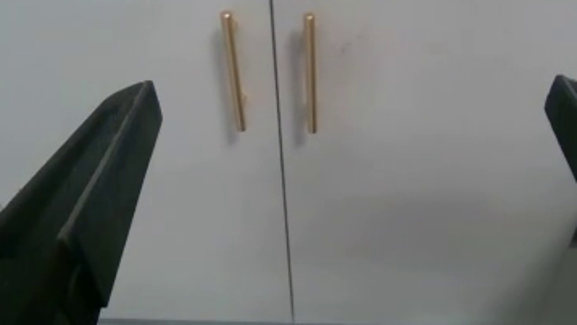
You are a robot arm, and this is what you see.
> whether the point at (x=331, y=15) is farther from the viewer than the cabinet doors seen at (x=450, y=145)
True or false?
false
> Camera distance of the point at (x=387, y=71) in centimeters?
The point at (x=387, y=71) appears at a camera distance of 56.3 cm.
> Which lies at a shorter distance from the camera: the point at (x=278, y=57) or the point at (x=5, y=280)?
The point at (x=278, y=57) and the point at (x=5, y=280) differ in depth, and the closer of them is the point at (x=5, y=280).
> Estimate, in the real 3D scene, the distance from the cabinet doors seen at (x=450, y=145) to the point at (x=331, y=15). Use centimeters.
The vector from the cabinet doors seen at (x=450, y=145) to the point at (x=331, y=15) has a length of 23.1 cm.
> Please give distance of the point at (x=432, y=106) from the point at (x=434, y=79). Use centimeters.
Between the point at (x=432, y=106) and the point at (x=434, y=79), the distance is 3.9 cm.
